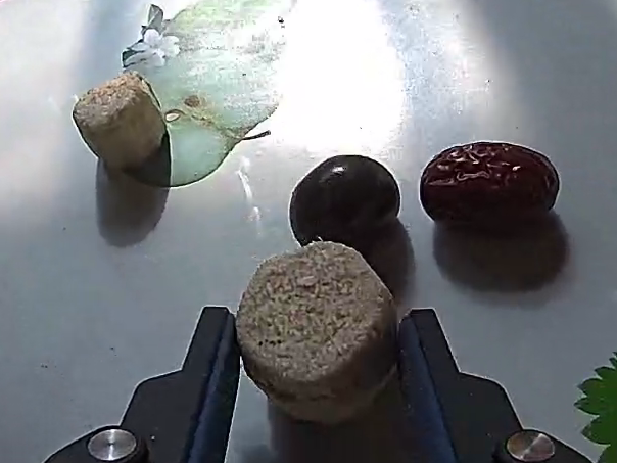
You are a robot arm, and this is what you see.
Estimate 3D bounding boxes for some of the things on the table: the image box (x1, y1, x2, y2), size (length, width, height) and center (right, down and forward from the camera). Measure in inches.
- dried red date: [420, 141, 560, 231], [1.2, 0.7, 0.7], [1.7, -0.3, 5.6] in

